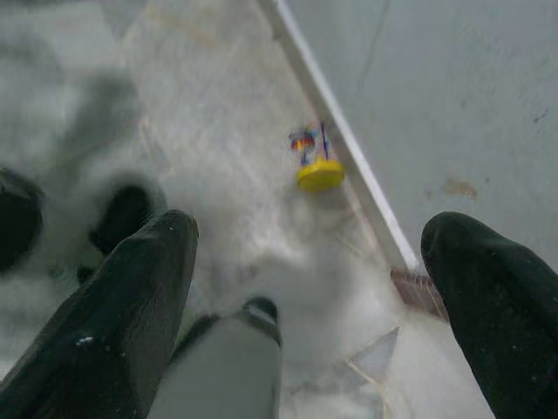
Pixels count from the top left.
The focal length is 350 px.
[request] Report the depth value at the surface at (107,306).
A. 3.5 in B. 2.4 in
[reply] B
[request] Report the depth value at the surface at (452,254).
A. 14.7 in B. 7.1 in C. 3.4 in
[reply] C
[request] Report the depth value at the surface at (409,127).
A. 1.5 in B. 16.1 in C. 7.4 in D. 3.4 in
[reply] B
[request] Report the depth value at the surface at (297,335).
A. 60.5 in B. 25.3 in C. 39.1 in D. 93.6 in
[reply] B
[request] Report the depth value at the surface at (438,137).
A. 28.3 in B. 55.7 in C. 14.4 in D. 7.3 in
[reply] C
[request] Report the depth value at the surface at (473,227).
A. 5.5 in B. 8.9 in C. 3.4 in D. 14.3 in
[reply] C
